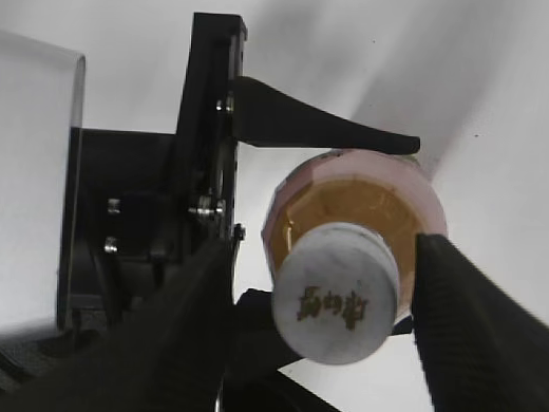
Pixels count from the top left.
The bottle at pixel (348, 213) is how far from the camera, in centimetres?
15.4
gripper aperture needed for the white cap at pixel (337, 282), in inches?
1.1
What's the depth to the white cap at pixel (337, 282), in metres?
0.116
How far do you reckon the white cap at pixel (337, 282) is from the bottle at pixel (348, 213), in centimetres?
4.0
